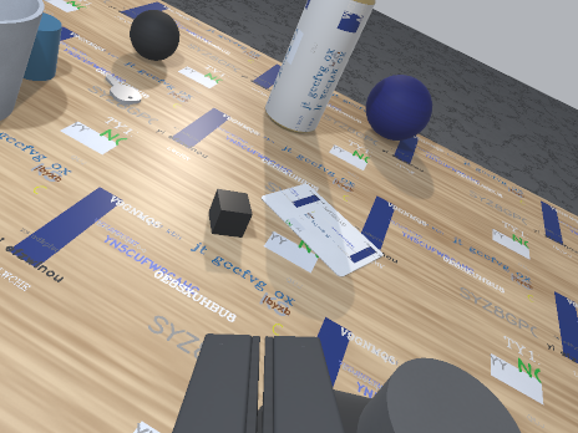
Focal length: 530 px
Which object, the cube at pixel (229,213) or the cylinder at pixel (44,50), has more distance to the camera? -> The cylinder.
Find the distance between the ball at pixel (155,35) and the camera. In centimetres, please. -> 45.9cm.
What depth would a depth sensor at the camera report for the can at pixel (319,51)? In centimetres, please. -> 43.3cm.
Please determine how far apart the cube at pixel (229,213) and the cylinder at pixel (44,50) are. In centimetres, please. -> 19.6cm.
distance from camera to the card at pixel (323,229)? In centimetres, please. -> 38.6cm.
